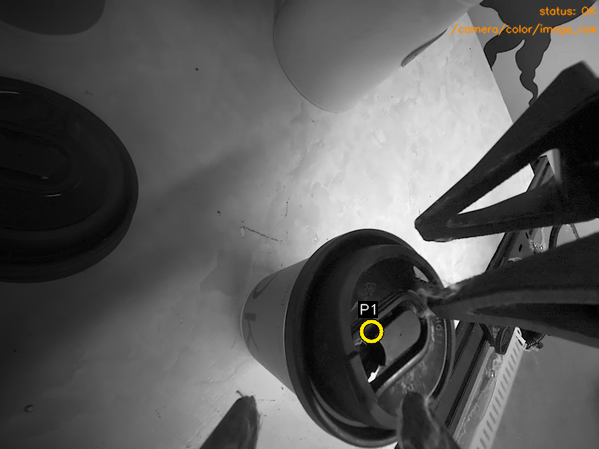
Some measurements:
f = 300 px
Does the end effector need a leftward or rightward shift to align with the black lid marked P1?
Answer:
right
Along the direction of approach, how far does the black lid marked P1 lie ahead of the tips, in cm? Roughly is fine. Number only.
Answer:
3
